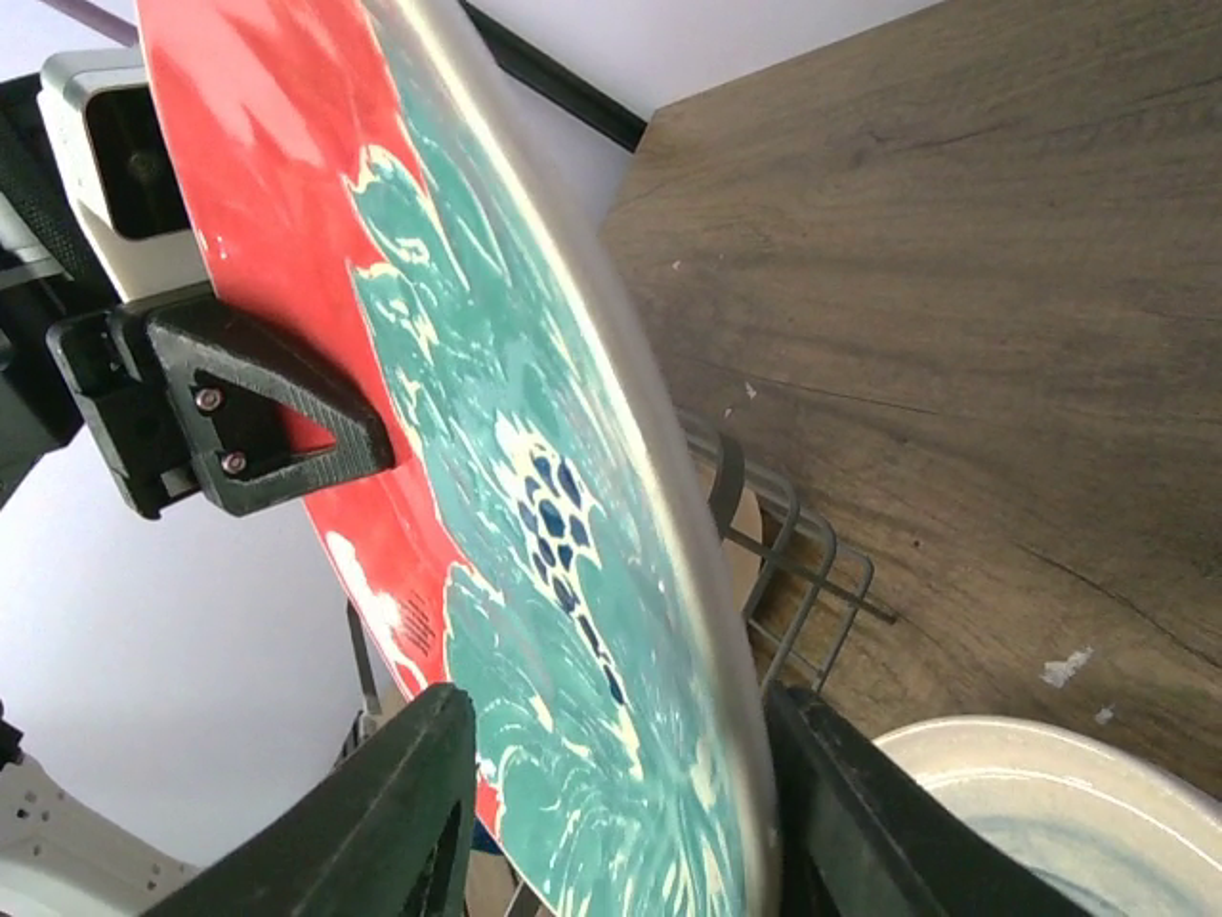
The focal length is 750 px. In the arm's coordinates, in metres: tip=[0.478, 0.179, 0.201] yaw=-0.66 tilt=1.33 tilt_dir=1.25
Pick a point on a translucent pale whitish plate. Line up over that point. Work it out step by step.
Translucent pale whitish plate: at (1100, 822)
Spot straight below the gripper: right of the picture
Error right in the picture ~ -0.020 m
Error up in the picture ~ 0.021 m
Picture right, in the arm's axes = (cos(yaw), sin(yaw)) = (cos(-0.66), sin(-0.66)) = (0.790, -0.613)
Picture up, in the arm's axes = (-sin(yaw), cos(yaw)) = (0.613, 0.790)
Move = error right * picture right + error up * picture up = -0.020 * (0.790, -0.613) + 0.021 * (0.613, 0.790) = (-0.003, 0.029) m
Target = tip + move = (0.478, 0.179) + (-0.003, 0.029) = (0.475, 0.208) m
Distance to move = sqrt((-0.003)**2 + 0.029**2) = 0.029 m
Lined up already (within 0.02 m)? 0.029 >= 0.02, so no
